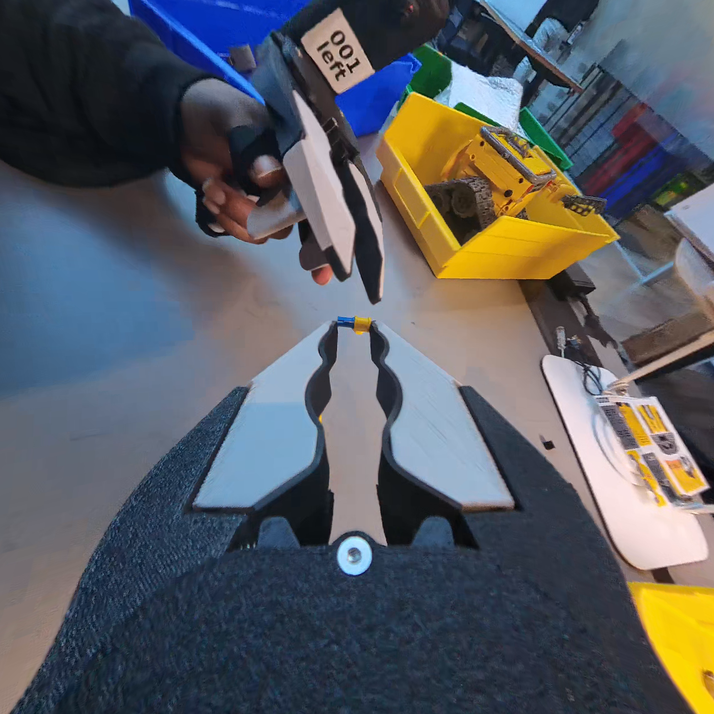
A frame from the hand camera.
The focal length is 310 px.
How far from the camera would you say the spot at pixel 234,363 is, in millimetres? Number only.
218
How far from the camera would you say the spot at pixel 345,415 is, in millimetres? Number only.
235
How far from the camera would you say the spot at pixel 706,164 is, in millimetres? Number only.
3151
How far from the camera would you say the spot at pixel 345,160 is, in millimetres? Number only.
189
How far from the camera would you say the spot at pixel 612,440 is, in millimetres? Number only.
348
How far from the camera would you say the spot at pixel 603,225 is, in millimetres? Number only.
448
